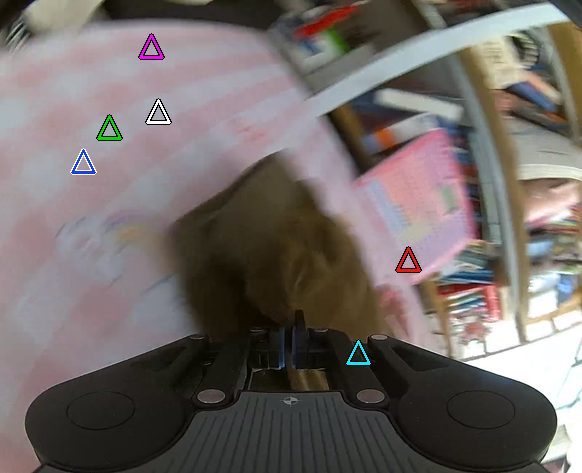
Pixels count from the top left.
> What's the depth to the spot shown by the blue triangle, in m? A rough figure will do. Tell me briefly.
The camera is 0.11 meters from the spot shown by the blue triangle.
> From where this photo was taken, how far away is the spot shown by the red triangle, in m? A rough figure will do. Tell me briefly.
It's about 0.56 meters away.
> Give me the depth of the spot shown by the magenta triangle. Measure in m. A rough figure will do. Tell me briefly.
Roughly 0.17 meters.
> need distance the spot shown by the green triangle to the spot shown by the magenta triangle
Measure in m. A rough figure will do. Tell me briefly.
approx 0.11 meters
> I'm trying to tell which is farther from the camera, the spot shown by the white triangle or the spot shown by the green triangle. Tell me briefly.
The spot shown by the white triangle, it's more distant.
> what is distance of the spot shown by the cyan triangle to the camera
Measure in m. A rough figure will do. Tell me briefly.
I'd estimate 0.08 meters.
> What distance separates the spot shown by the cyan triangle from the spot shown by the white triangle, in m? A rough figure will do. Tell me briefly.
Around 0.20 meters, point to point.
